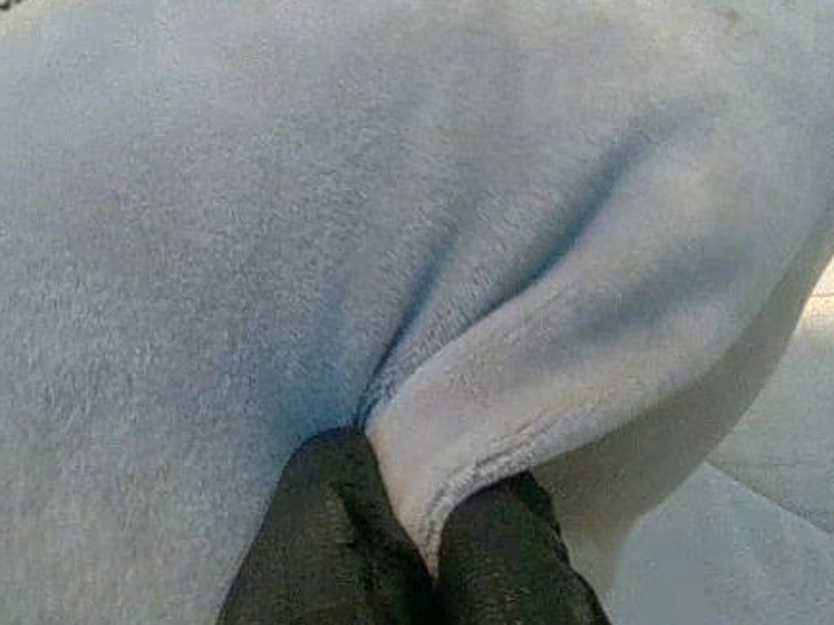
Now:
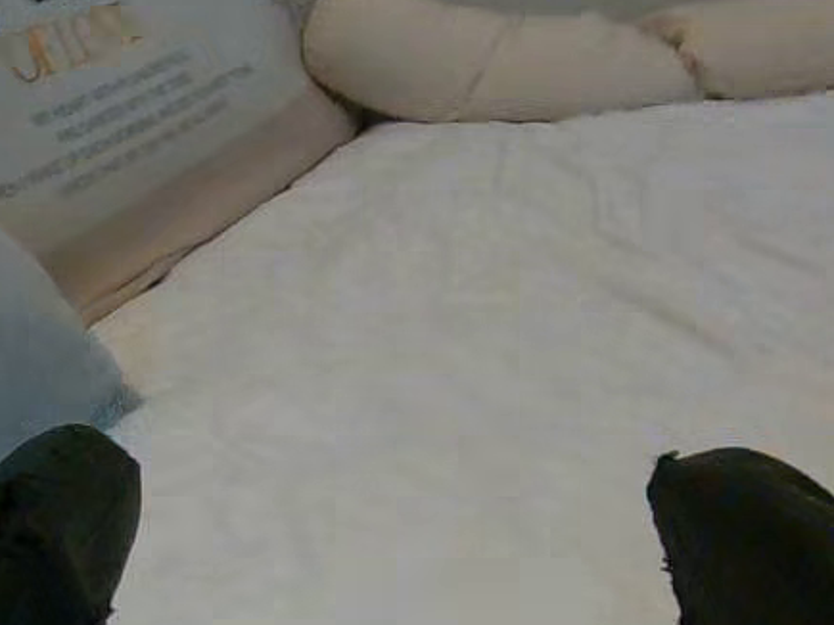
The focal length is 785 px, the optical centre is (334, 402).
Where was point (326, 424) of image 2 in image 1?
hidden
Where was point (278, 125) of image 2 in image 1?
hidden
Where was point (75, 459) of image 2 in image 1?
on the gripper
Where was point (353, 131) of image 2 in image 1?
hidden
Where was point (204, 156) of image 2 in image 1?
hidden
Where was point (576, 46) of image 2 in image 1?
out of view
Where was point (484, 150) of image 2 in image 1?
hidden
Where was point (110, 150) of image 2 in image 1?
hidden
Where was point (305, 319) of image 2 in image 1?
hidden
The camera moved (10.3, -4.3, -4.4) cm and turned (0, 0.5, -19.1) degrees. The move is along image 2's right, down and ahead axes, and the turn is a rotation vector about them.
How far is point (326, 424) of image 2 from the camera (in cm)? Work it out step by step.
Same point in image 1: hidden, so can't triangulate
Depth ≈ 50.5 cm
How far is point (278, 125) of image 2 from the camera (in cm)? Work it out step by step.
Same point in image 1: hidden, so can't triangulate
Depth ≈ 95.2 cm
